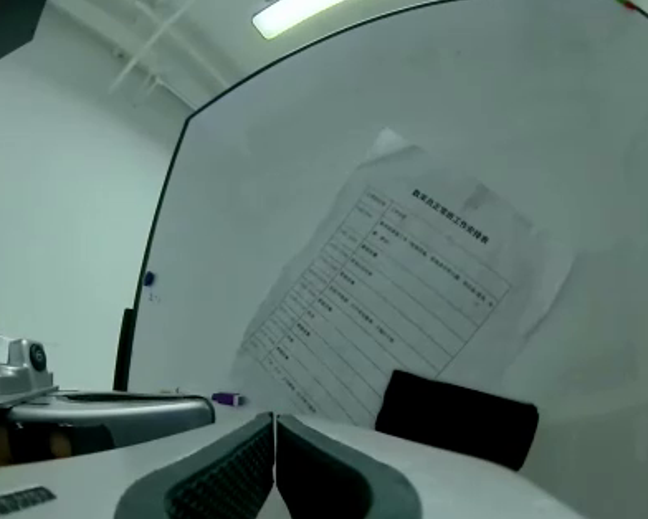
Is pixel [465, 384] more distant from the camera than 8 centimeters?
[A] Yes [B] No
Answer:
[A]
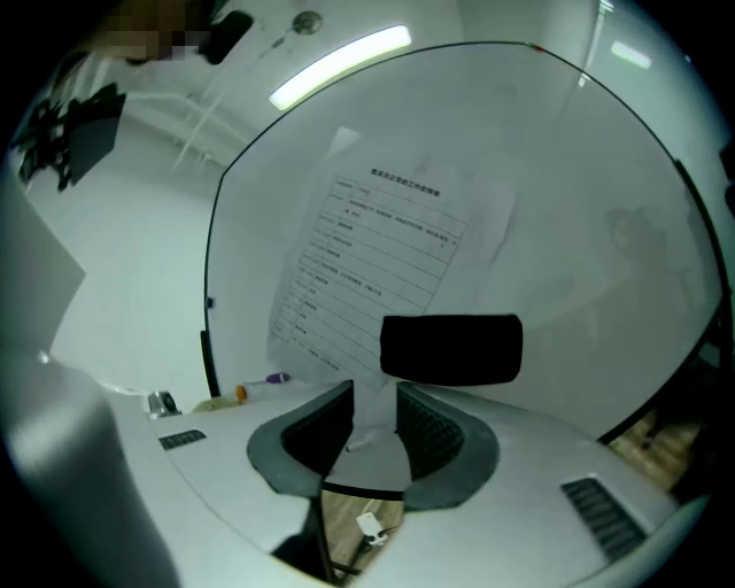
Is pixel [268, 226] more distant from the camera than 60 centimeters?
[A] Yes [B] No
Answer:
[B]
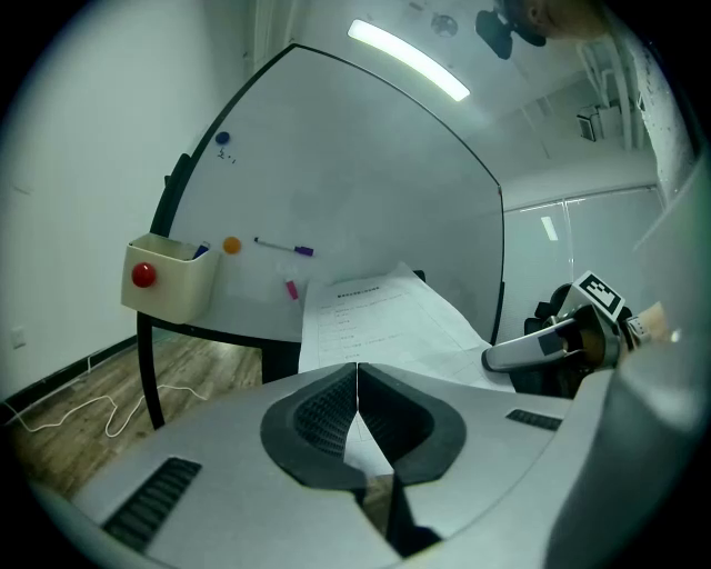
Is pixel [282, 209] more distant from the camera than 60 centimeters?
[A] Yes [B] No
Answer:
[B]
